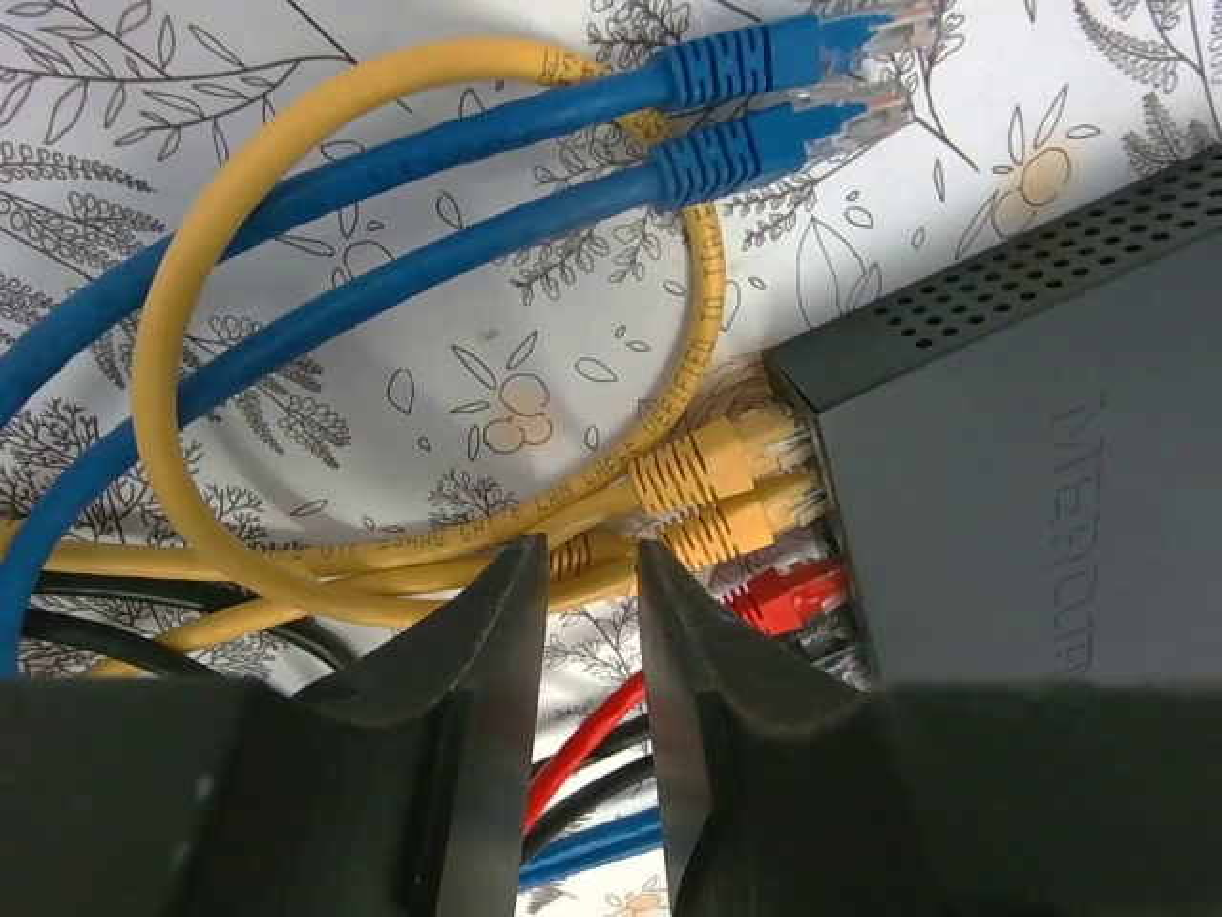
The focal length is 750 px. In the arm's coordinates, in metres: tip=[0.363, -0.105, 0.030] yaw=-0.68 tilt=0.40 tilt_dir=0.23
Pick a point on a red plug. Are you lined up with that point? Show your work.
Red plug: at (778, 600)
Spot straight below the gripper: (575, 521)
Gap right in the image ≈ 0.046 m
Gap up in the image ≈ -0.023 m
Image right, in the arm's axes = (cos(yaw), sin(yaw)) = (cos(-0.68), sin(-0.68)) = (0.778, -0.629)
Image up, in the arm's axes = (-sin(yaw), cos(yaw)) = (0.629, 0.778)
Move = gap right × image right + gap up × image up = 0.046 × (0.778, -0.629) + (-0.023) × (0.629, 0.778) = (0.021, -0.047) m
New position = tip + move = (0.363, -0.105) + (0.021, -0.047) = (0.384, -0.152) m
Length of the move = √(0.021² + (-0.047)²) = 0.051 m
Lined up (within 0.02 m)? 0.051 ≥ 0.02, so no
